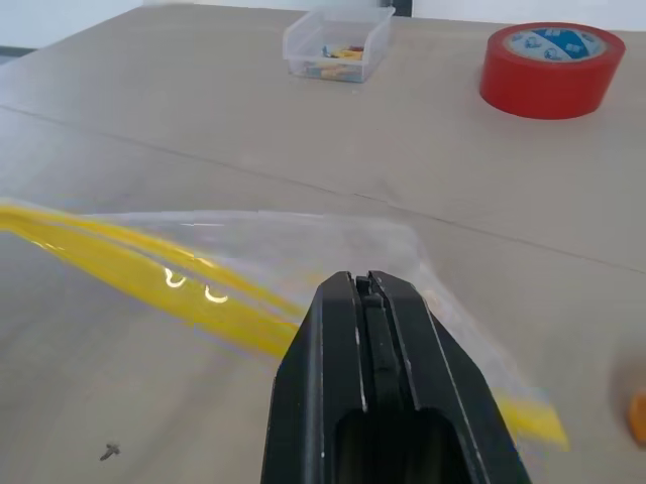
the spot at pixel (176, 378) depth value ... 199 millimeters
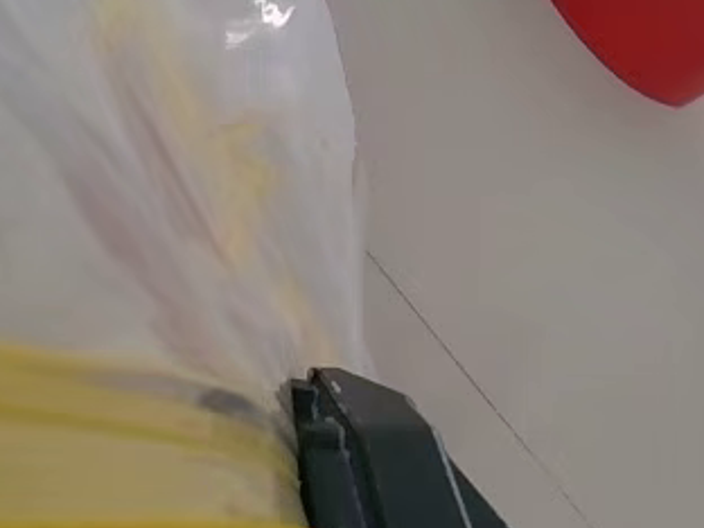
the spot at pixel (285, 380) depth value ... 88 millimeters
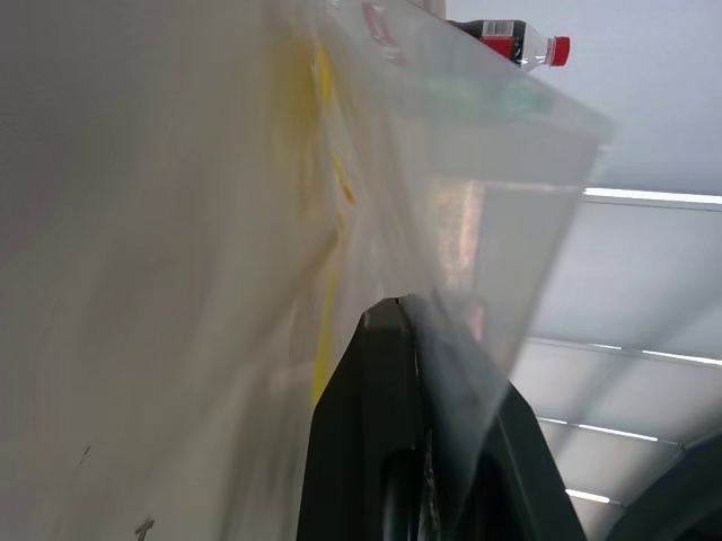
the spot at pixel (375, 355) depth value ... 72 millimeters
